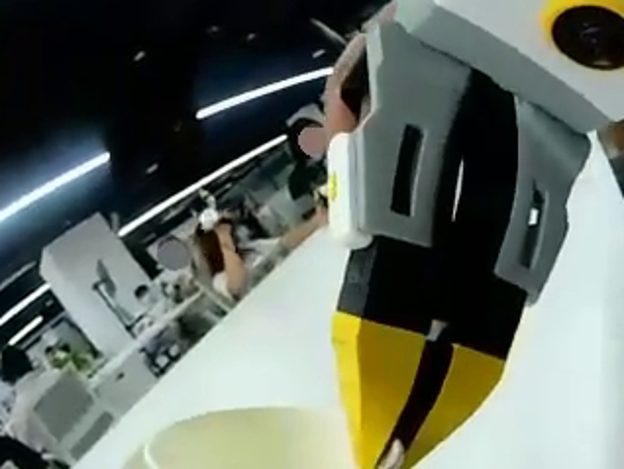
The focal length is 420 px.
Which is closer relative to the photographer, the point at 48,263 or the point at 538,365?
the point at 538,365

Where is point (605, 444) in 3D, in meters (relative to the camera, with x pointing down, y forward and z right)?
(0.105, 0.165, 0.165)

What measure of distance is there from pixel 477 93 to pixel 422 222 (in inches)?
1.91

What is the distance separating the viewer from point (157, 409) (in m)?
0.825

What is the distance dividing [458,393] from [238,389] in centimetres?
57.6

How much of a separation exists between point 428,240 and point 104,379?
9.593 ft

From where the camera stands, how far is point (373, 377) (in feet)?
0.349

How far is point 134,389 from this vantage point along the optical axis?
102.28 inches

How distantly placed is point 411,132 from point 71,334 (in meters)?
6.503

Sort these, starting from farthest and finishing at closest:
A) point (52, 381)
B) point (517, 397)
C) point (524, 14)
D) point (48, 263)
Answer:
point (48, 263), point (52, 381), point (517, 397), point (524, 14)

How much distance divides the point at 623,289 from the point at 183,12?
3.437m

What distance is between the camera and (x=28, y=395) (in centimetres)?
181.3

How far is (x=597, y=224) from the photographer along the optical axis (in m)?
0.373

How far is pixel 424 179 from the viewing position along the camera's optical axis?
4.39 inches

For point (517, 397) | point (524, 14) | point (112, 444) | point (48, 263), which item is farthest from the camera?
point (48, 263)

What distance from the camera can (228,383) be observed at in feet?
2.226

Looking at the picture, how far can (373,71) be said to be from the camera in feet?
0.367

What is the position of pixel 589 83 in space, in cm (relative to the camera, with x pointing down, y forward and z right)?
(-4.5, 9.0, 7.5)

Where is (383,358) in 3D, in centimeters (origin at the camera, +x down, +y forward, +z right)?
(3.3, 10.7, 1.9)

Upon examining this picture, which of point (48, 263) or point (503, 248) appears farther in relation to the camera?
point (48, 263)

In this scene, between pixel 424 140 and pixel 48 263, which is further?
pixel 48 263

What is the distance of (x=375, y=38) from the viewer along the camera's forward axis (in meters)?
0.112

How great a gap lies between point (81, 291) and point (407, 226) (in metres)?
5.789
